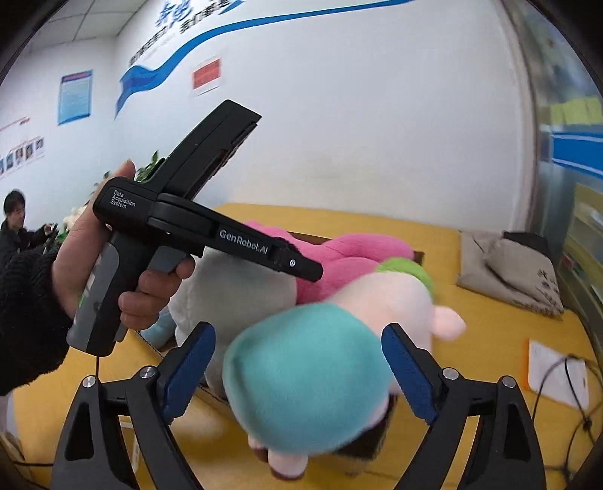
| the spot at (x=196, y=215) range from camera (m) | 0.10 |
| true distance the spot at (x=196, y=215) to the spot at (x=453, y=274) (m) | 0.52 |
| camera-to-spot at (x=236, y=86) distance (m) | 0.82 |
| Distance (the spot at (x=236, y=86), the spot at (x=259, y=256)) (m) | 1.09 |
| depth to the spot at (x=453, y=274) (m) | 0.44 |
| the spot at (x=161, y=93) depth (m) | 1.03 |
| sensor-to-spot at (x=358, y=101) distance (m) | 0.65 |
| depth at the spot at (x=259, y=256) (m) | 0.12 |
